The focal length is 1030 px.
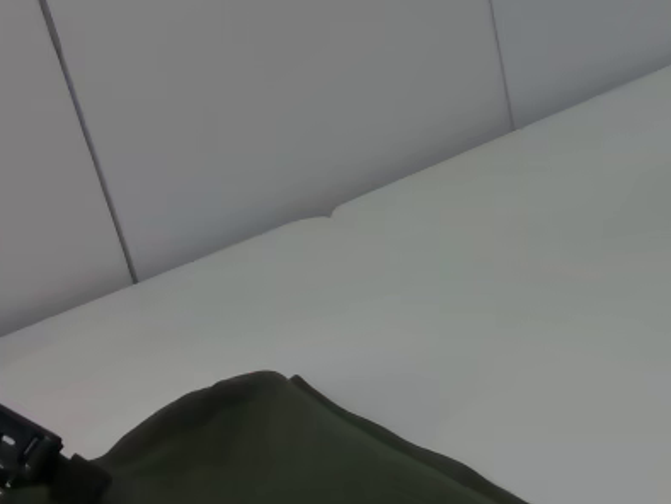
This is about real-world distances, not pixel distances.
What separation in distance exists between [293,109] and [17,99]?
21.7 centimetres

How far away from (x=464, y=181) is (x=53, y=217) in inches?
12.62

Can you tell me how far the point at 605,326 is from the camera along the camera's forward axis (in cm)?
53.3

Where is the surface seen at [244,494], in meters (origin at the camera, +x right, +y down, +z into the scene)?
(-0.039, 0.105, 0.453)

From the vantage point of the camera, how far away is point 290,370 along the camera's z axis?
578 mm

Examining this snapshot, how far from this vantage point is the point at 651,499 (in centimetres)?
38.7

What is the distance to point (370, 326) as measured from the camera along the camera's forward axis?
23.89 inches

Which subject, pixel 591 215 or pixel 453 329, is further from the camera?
pixel 591 215

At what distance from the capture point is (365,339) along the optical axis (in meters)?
0.590

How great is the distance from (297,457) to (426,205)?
36.7 cm

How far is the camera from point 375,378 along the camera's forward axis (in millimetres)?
540

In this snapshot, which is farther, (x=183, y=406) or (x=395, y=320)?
(x=395, y=320)

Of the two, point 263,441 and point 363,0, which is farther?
point 363,0

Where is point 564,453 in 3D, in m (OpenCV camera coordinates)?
(0.096, 0.085, 0.431)

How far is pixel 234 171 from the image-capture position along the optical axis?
84.5 centimetres

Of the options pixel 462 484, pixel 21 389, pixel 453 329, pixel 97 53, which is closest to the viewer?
pixel 462 484

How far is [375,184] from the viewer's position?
0.909 meters

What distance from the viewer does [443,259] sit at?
2.234ft

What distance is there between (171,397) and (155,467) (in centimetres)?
8.5

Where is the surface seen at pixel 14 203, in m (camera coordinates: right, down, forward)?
(-0.233, -0.036, 0.770)

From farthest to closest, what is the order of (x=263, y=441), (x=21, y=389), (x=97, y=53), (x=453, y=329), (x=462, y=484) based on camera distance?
(x=97, y=53) → (x=21, y=389) → (x=453, y=329) → (x=263, y=441) → (x=462, y=484)

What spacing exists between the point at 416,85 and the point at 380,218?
0.169m

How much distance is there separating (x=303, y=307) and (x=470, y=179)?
0.240m
